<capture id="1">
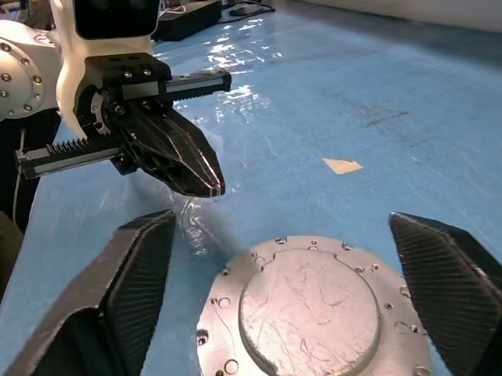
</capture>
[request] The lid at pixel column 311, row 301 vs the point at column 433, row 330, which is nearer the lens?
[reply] point at column 433, row 330
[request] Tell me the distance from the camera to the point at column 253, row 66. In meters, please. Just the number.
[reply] 0.532
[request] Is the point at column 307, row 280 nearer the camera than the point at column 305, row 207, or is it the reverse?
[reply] point at column 307, row 280
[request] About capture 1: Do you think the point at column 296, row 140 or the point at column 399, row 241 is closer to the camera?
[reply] point at column 399, row 241
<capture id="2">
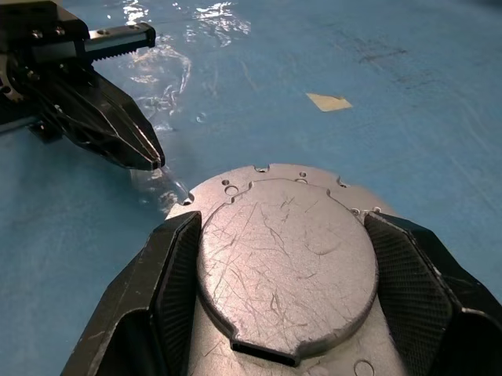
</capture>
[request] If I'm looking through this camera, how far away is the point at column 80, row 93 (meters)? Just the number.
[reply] 0.140
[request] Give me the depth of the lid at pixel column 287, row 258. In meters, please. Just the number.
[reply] 0.086
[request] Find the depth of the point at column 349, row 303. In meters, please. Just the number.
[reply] 0.077
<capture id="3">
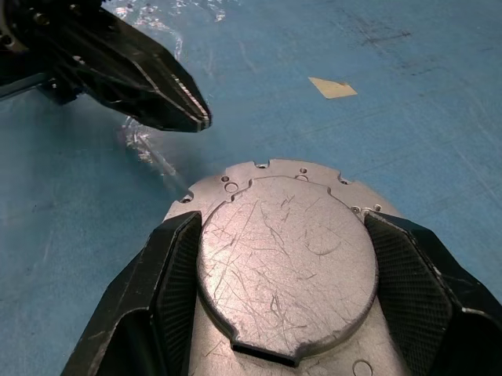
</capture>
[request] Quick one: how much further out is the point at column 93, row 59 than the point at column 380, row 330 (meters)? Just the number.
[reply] 0.034
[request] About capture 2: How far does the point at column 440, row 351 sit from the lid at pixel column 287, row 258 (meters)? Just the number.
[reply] 0.039
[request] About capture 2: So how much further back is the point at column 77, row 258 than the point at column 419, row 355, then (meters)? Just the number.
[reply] 0.089
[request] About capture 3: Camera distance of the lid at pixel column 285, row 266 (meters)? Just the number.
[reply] 0.085
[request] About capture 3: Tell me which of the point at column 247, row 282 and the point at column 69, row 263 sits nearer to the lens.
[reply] point at column 247, row 282
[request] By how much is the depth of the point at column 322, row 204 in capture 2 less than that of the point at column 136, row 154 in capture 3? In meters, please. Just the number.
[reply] 0.084
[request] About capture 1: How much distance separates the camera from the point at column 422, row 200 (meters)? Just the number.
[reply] 0.233
